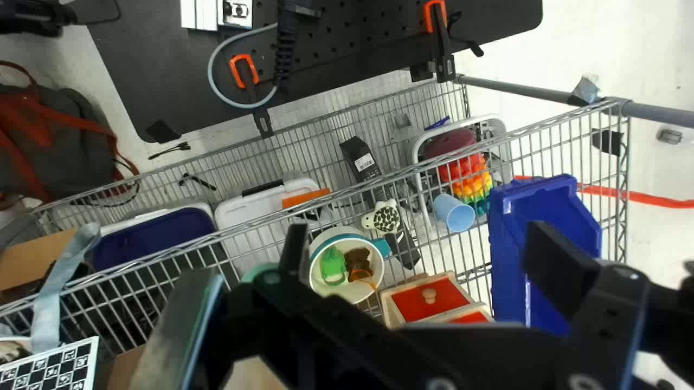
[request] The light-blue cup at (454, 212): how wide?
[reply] 4.5cm
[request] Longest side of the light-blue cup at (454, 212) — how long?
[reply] 7.8cm
